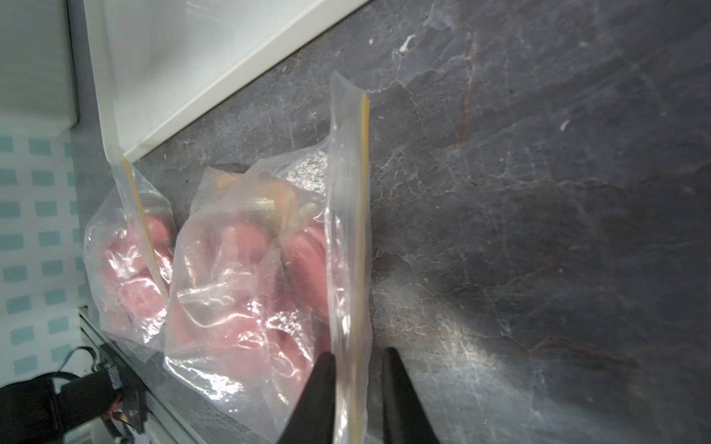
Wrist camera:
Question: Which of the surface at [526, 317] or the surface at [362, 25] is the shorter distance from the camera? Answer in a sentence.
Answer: The surface at [526, 317] is closer to the camera.

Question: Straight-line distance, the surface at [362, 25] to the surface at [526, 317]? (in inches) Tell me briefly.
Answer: Looks like 5.8 inches.

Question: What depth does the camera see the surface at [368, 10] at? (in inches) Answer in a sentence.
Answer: The depth is 5.2 inches.

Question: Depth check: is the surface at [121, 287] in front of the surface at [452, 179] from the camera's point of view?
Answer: No.

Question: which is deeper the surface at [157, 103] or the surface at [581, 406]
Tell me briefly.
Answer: The surface at [157, 103].

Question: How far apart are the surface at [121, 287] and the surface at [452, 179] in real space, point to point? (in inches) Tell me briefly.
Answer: Estimated: 12.1 inches.

